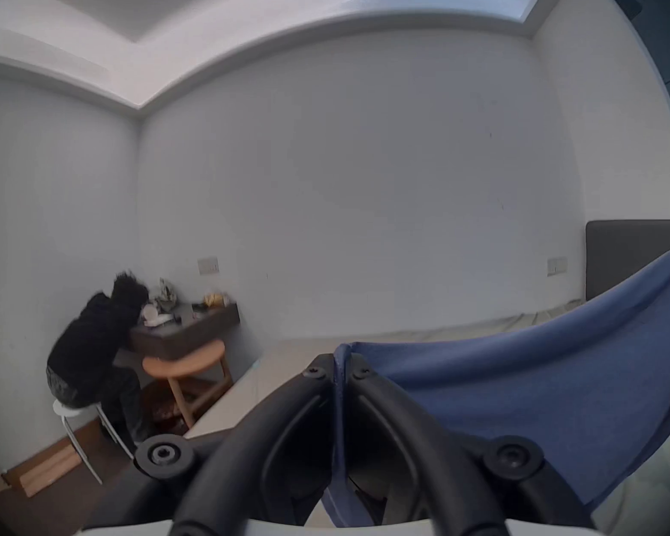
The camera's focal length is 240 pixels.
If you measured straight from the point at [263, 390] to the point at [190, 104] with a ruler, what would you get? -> My estimate is 1950 mm.
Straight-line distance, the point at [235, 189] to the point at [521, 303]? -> Best guess: 1856 mm.
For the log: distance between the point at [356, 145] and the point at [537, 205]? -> My estimate is 1107 mm.
